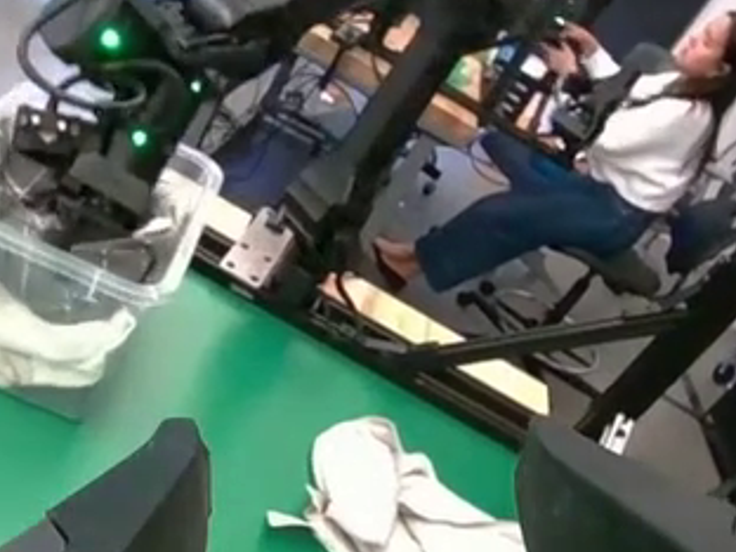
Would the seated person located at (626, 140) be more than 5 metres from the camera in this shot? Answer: No.
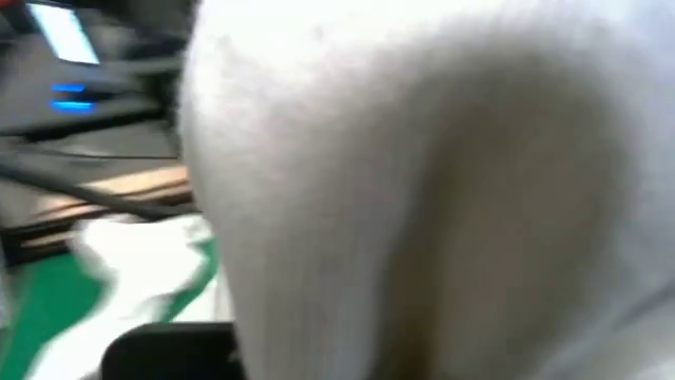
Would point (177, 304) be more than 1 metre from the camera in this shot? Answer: No.
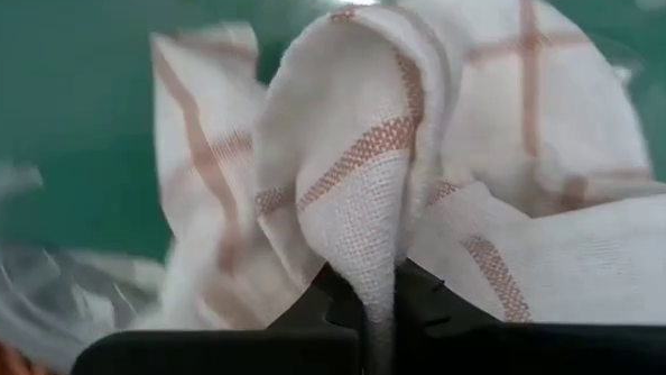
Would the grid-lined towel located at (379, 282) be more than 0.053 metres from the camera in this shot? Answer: Yes.
